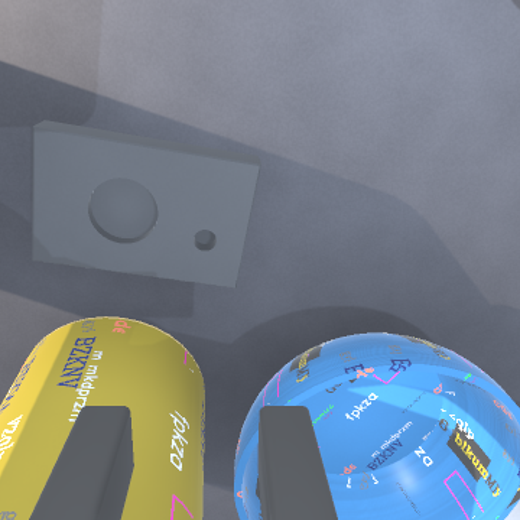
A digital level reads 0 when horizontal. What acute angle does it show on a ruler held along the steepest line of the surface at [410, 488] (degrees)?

60

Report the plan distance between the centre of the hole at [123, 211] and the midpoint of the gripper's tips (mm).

36

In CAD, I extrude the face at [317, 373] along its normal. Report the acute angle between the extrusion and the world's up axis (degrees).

86

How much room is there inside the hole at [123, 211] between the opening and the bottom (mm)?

4

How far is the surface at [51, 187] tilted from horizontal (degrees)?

0

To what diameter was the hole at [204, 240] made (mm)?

7

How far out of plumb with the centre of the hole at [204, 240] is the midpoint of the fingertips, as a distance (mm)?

19

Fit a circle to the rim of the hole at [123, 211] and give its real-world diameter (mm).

20

